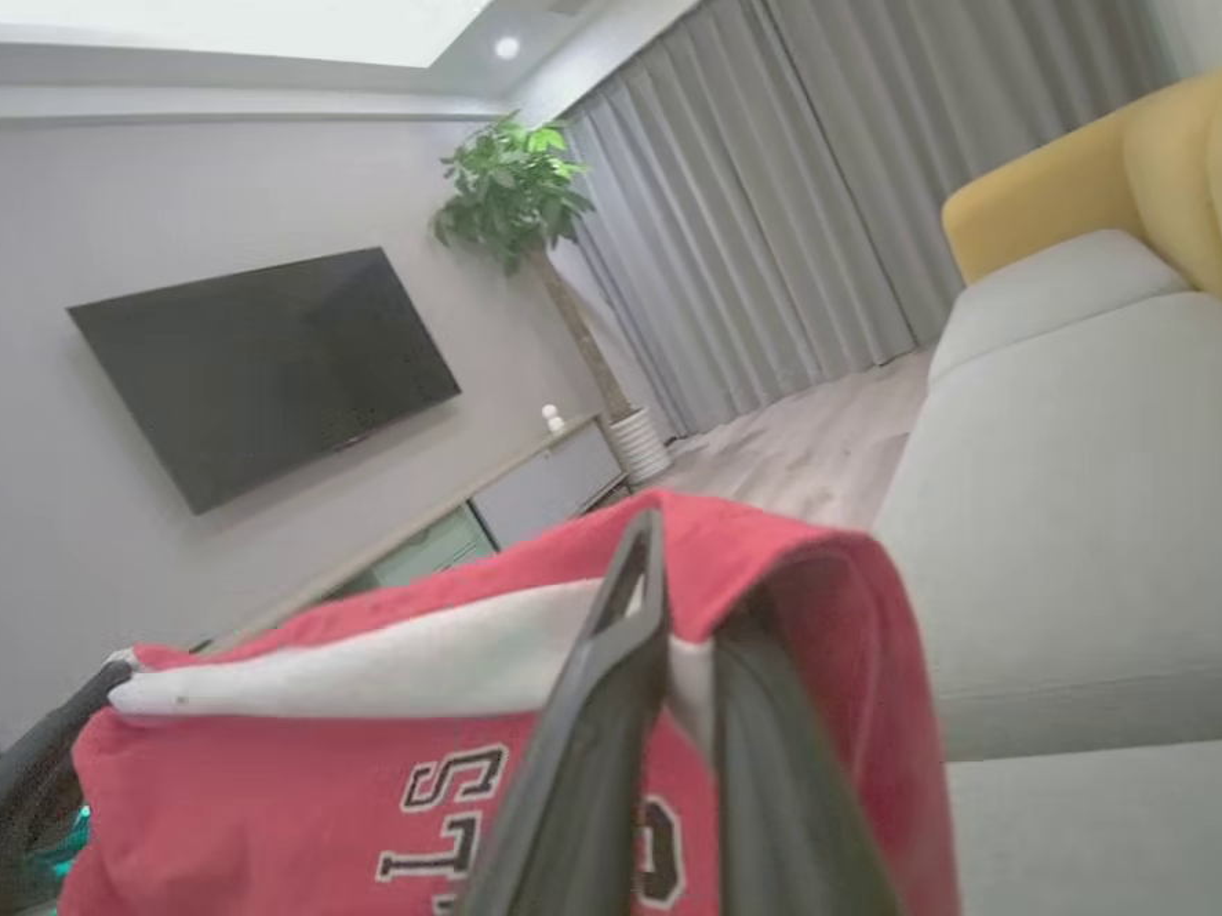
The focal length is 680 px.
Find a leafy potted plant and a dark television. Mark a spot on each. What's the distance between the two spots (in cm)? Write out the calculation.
Leafy potted plant: pixel (509, 193), depth ≈ 335.7 cm
Dark television: pixel (261, 363), depth ≈ 242.2 cm
Offset across the image ≈ 119.7 cm
Depth offset = 335.7 - 242.2 = 93.5 cm
Distance = √(offset across the image² + depth offset²) = √(119.7² + 93.5²) = 151.9 cm
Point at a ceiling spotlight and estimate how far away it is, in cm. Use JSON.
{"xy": [505, 48], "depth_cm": 362.6}
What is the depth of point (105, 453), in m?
2.022
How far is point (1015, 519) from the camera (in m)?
0.756
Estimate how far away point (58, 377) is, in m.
1.983
